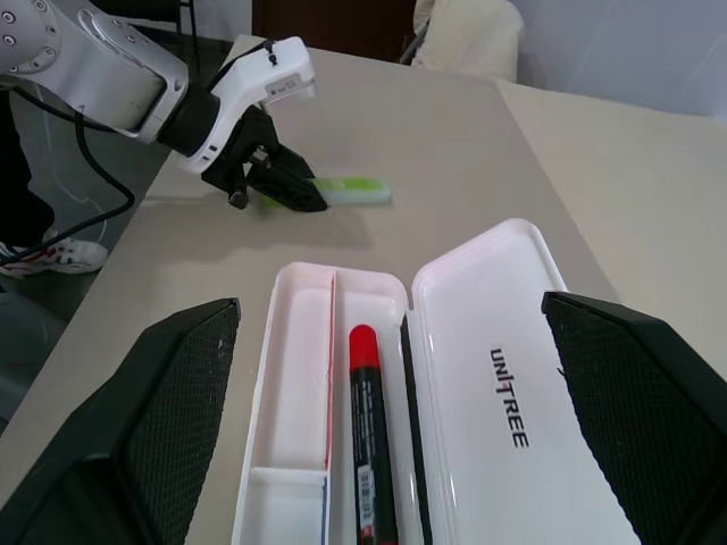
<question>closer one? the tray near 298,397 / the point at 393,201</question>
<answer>The tray near 298,397</answer>
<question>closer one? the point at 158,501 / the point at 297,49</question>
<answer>The point at 158,501</answer>
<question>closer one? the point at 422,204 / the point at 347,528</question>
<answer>The point at 347,528</answer>
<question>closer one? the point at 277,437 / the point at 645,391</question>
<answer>The point at 645,391</answer>
